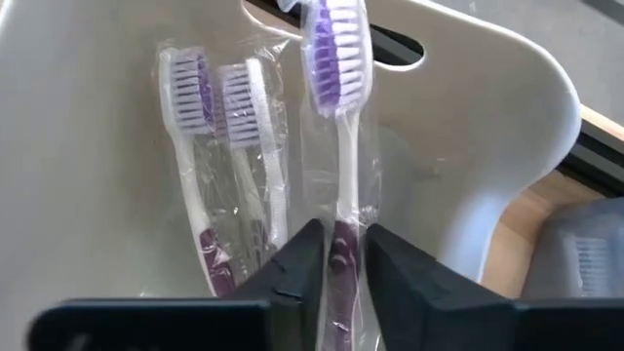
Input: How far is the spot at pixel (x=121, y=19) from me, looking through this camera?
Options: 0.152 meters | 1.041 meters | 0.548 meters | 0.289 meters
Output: 0.152 meters
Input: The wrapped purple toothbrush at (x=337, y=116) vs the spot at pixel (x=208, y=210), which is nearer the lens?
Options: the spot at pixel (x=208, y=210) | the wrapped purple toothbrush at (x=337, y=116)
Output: the wrapped purple toothbrush at (x=337, y=116)
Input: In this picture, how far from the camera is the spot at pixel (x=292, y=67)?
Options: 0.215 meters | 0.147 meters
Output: 0.147 meters
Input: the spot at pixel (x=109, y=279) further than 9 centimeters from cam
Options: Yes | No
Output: Yes
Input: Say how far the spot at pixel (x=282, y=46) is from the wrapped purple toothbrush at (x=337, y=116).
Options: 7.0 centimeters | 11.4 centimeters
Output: 7.0 centimeters
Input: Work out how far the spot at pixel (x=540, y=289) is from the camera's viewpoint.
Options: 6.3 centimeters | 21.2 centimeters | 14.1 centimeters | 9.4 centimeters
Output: 14.1 centimeters
